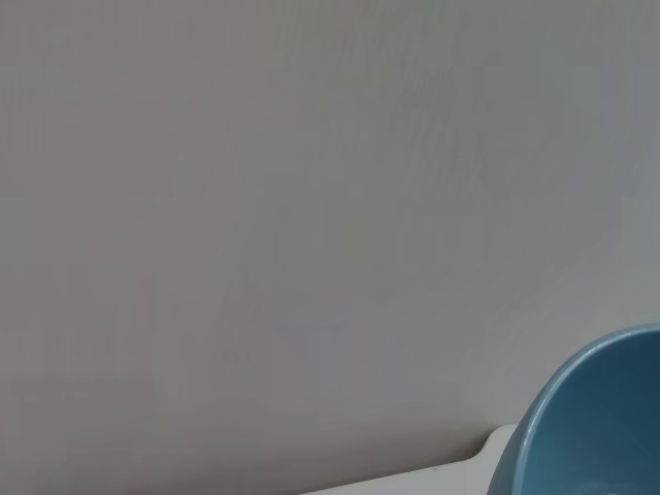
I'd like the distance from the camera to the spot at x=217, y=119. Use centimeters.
27.4 cm or so.

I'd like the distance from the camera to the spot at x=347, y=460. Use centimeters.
42.5 cm or so.

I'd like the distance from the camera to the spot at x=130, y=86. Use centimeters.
25.2 cm or so.

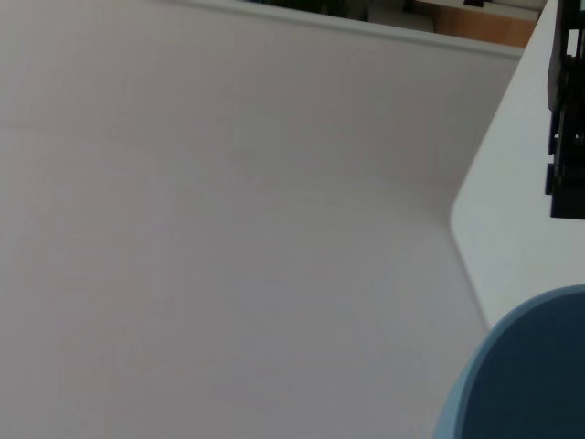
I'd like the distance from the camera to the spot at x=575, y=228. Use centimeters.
47.7 cm or so.

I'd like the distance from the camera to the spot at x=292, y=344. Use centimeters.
54.6 cm or so.

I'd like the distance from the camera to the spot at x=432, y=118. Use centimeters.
91.5 cm or so.

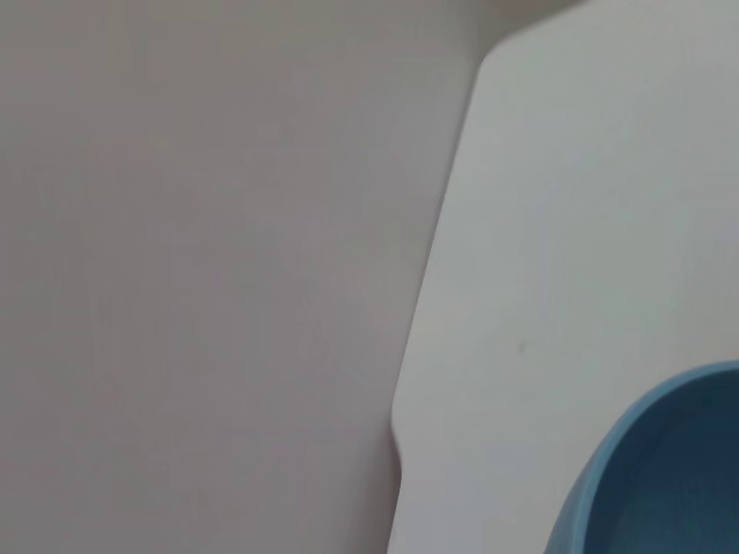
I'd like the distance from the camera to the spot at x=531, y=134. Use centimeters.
55.9 cm or so.

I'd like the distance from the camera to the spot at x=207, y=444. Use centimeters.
37.9 cm or so.

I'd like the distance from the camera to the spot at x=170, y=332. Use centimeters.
37.0 cm or so.

